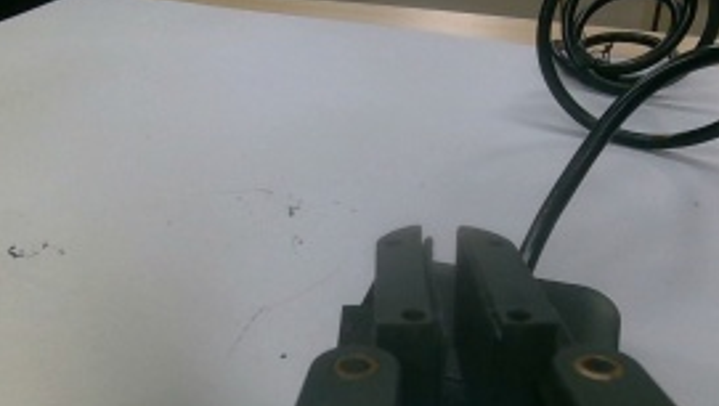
Q1. What's the depth to the spot @ 571,301? I need it in cm.
A1. Approximately 11.3 centimeters.

Q2. Relative to the camera, is point 152,59 farther off than point 404,118? (Y/N)
A2. Y

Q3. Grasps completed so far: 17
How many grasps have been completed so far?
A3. 17 grasps

Q4. Of point 356,160 and point 94,27, which is a longer way from the camera?
A4. Point 94,27 is more distant.

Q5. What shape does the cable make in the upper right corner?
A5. Loops, like a loose coil

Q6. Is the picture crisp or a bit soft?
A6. A bit soft and grainy

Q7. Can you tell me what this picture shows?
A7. A dark two-jawed gripper reaches over a pale, scuffed surface, with a coiled black cable at the upper right.

Q8. Checking: how far is point 531,6 from my camera right now? I need it in cm.
A8. Estimated at 139.8 centimeters.

